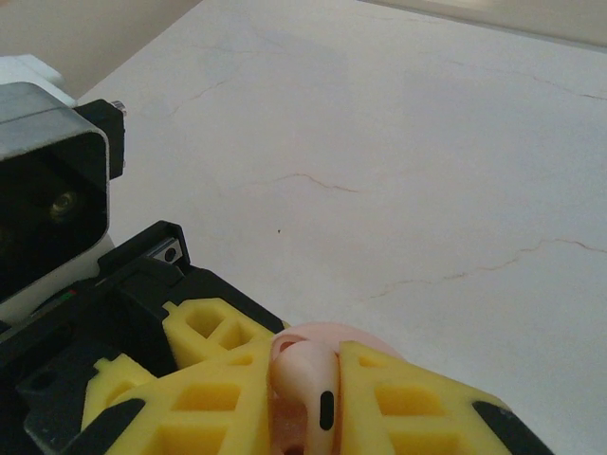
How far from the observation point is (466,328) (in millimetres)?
283

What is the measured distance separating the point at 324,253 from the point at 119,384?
10.03 inches

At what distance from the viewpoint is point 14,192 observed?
0.076m

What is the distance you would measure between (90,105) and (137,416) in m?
0.085

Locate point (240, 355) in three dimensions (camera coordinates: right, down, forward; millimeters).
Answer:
(-13, 28, 81)

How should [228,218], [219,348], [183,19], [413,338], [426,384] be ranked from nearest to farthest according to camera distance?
1. [426,384]
2. [219,348]
3. [413,338]
4. [228,218]
5. [183,19]

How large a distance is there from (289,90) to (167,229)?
0.359 metres

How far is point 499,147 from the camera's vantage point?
35.9cm

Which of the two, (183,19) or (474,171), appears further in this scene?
(183,19)

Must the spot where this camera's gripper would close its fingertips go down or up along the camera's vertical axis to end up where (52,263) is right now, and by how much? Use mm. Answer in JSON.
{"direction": "up", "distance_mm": 24}

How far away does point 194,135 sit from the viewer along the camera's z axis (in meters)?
0.466

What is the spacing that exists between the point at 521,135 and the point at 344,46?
9.96 inches

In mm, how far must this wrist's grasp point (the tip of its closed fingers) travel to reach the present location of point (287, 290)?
238

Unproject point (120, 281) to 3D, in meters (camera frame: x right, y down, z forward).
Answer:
(-0.061, 0.018, 0.126)

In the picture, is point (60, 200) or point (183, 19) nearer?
point (60, 200)

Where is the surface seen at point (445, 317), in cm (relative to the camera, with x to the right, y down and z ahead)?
(11.2, 7.0, 29.1)

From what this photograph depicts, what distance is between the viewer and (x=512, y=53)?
41.7 cm

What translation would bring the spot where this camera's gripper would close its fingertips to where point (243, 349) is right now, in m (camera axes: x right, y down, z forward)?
(-0.015, -0.006, -0.010)

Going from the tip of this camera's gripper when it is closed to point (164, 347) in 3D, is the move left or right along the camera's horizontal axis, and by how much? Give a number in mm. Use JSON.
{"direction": "left", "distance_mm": 46}

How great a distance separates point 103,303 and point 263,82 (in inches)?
16.82

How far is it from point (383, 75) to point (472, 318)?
0.993 feet

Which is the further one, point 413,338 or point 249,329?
point 413,338

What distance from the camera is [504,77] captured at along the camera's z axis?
1.324 ft

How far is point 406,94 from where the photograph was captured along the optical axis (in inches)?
16.61

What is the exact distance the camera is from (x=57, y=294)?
0.123 m

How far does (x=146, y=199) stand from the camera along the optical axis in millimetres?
426

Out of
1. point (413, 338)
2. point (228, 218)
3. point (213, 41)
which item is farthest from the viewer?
point (213, 41)
